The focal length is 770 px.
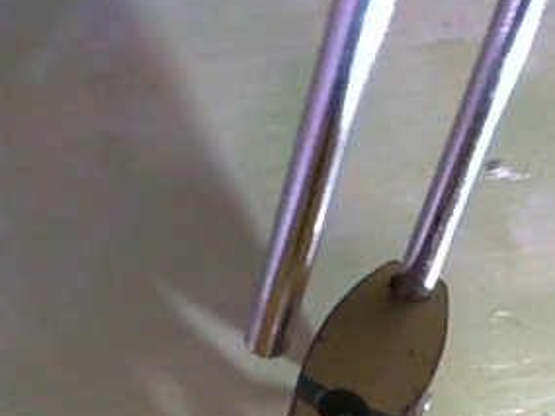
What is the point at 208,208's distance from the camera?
10.6cm

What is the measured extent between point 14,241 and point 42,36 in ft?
0.092

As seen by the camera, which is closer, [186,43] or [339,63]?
[339,63]

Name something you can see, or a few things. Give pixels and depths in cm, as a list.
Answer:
- padlock (358, 393): 7.4 cm

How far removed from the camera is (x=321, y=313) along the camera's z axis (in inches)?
4.21

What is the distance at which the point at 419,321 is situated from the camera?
0.082m

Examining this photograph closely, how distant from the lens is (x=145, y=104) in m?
0.106

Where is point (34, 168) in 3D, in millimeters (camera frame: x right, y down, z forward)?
(-33, -5, 106)

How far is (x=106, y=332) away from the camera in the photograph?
107 millimetres

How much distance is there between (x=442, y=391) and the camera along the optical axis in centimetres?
10.7

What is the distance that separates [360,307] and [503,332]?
3.5cm

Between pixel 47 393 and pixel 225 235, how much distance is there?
0.032 meters

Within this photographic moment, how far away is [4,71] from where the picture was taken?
10.6 centimetres

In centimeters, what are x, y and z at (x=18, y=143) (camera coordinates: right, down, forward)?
(-3.5, -0.9, 10.6)

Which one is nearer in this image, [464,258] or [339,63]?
[339,63]

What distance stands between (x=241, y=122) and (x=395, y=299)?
0.119ft

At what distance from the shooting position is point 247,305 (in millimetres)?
107
